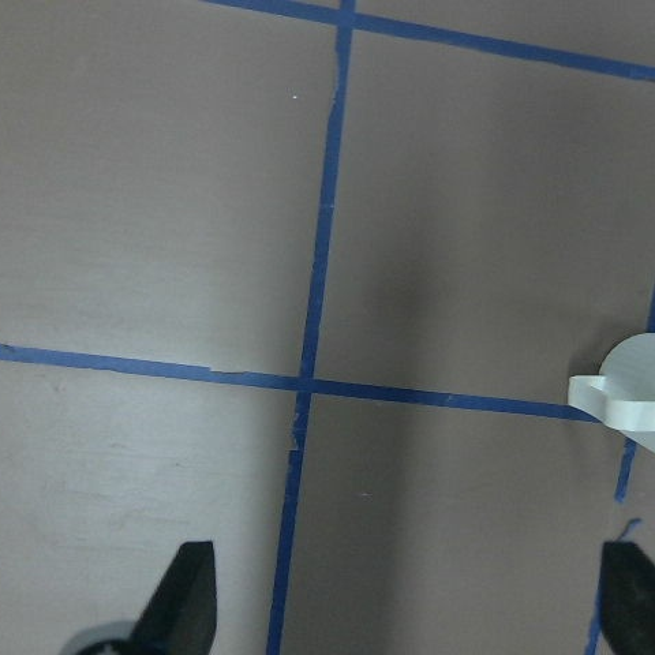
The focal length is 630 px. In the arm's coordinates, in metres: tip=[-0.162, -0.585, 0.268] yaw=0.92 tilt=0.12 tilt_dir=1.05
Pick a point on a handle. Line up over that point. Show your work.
Handle: pixel (628, 415)
Going straight down, the gripper lands at: (326, 376)
Gap right in the picture ≈ 0.171 m
Gap up in the picture ≈ -0.017 m
Picture right, in the arm's axes = (cos(yaw), sin(yaw)) = (cos(0.92), sin(0.92)) = (0.606, 0.796)
Picture up, in the arm's axes = (-sin(yaw), cos(yaw)) = (-0.796, 0.606)
Move = gap right × picture right + gap up × picture up = 0.171 × (0.606, 0.796) + (-0.017) × (-0.796, 0.606) = (0.117, 0.126) m
Target = tip + move = (-0.162, -0.585) + (0.117, 0.126) = (-0.045, -0.459) m
Distance to move = √(0.117² + 0.126²) = 0.172 m
Lined up to begin with (within 0.02 m)? 0.172 ≥ 0.02, so no
